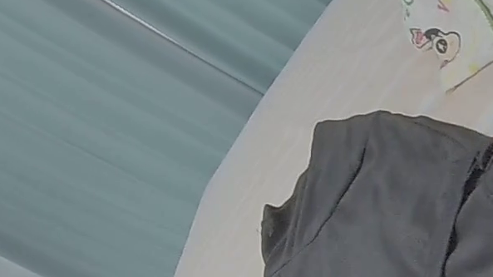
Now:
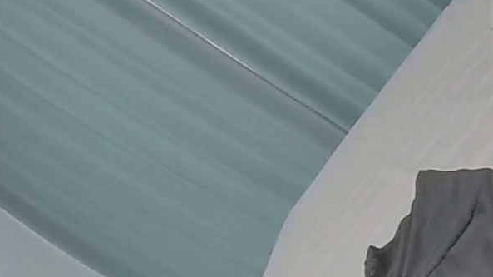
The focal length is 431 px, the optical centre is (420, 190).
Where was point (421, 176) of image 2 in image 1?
[319, 128]
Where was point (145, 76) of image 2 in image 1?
[50, 51]
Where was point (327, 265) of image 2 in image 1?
[235, 233]
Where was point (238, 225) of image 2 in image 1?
[157, 202]
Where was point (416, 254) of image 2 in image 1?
[310, 209]
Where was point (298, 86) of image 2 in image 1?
[211, 52]
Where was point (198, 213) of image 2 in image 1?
[115, 192]
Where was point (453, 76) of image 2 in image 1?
[358, 26]
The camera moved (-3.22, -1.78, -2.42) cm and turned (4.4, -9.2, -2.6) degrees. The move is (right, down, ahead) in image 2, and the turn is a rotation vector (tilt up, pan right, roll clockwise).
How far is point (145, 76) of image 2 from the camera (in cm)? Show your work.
In image 1: (50, 51)
Lens distortion: too large to triangulate
Depth by eye ≈ 160.5 cm
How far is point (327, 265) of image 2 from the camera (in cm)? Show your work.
In image 1: (235, 233)
Lens distortion: too large to triangulate
Depth by eye ≈ 65.3 cm
